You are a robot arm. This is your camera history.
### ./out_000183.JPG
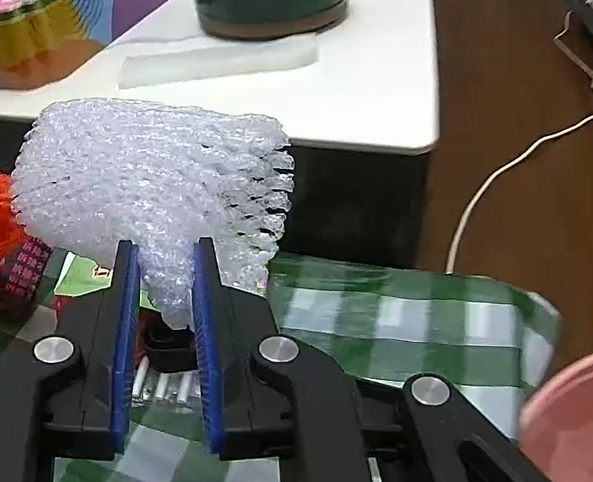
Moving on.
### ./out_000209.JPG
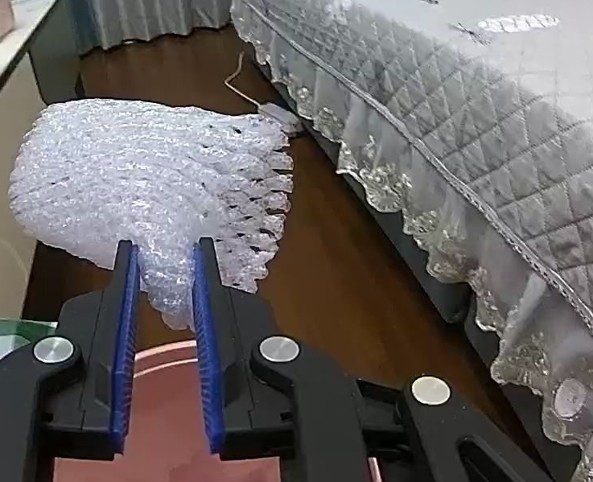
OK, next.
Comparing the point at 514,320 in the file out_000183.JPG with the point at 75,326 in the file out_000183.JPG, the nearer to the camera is the point at 75,326 in the file out_000183.JPG.
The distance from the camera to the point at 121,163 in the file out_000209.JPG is 13 cm.
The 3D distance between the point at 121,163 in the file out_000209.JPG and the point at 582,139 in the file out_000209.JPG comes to 36 cm.
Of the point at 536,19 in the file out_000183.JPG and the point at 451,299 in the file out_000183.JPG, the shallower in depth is the point at 451,299 in the file out_000183.JPG.
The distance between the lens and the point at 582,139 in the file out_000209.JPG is 34 cm.
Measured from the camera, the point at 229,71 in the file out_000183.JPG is 34 cm away.
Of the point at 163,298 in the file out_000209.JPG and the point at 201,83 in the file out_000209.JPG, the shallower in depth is the point at 163,298 in the file out_000209.JPG.
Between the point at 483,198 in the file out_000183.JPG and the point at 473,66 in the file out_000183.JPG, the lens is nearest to the point at 483,198 in the file out_000183.JPG.
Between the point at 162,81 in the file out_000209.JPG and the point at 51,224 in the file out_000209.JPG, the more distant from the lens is the point at 162,81 in the file out_000209.JPG.
